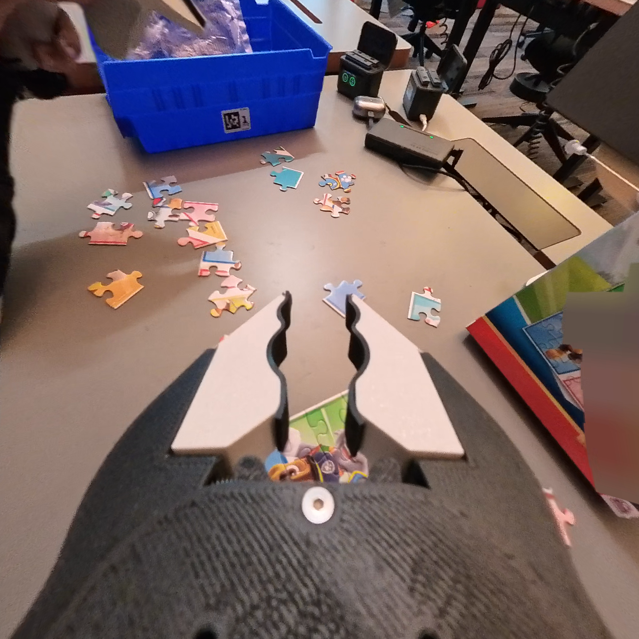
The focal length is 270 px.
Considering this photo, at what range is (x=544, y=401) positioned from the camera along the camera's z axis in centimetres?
23.1

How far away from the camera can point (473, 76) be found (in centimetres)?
239.3

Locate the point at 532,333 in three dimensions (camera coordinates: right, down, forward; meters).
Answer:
(0.184, 0.012, 0.231)

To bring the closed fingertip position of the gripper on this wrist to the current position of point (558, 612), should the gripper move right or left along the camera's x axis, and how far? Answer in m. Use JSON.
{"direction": "right", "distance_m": 0.034}

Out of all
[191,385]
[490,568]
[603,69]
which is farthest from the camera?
[603,69]

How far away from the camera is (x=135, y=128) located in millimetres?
342

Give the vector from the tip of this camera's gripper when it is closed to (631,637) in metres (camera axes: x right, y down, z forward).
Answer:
(0.215, 0.234, 0.032)

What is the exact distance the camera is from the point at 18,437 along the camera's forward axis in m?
0.20

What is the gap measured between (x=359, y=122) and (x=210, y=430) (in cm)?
56.8

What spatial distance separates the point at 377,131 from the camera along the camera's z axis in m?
0.42

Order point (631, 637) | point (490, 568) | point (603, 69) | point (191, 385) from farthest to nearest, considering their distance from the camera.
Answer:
1. point (603, 69)
2. point (631, 637)
3. point (191, 385)
4. point (490, 568)

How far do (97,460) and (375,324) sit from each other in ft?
0.78

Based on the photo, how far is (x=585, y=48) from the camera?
3.711 ft

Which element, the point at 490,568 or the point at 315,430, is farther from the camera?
the point at 315,430

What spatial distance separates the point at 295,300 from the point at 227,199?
0.18 m

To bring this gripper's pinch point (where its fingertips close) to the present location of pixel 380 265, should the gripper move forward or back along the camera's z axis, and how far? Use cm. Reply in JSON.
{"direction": "forward", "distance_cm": 17.2}

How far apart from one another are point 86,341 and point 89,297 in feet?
0.16

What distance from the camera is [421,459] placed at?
62 mm

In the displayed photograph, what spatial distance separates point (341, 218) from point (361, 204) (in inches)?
1.69

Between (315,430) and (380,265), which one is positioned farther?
(380,265)

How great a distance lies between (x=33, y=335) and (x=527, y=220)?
1.989 ft

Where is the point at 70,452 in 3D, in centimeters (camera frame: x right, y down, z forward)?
(-18.9, 10.0, 20.3)

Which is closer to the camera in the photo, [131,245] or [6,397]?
[6,397]

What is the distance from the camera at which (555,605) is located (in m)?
0.04

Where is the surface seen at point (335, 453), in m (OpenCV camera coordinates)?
(0.013, 0.110, 0.221)

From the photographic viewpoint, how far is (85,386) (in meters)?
0.23

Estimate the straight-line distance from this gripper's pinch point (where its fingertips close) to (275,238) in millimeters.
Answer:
203
